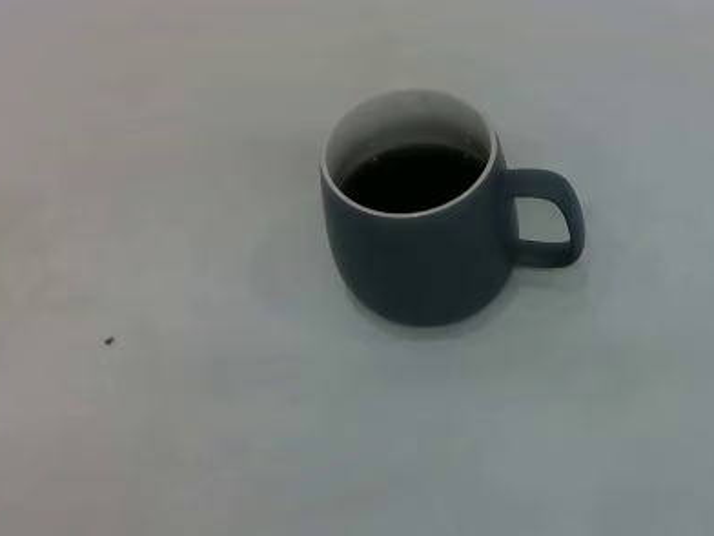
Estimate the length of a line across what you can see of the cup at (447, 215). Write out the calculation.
Real size ~ 11.5 cm
Opposite edges: (385, 95), (492, 300)
Apparent size = sqrt((492 - 385)**2 + (300 - 95)**2) = 231 px
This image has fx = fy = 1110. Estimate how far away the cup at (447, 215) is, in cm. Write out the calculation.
Distance = focal length * real size / apparent size = 1110 * 11.5 / 231 = 55.3 cm
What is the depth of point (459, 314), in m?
0.578
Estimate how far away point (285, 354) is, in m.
0.579
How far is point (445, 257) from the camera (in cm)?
53.0
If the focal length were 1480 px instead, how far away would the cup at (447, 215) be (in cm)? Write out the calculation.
Distance = focal length * real size / apparent size = 1480 * 11.5 / 231 = 73.7 cm
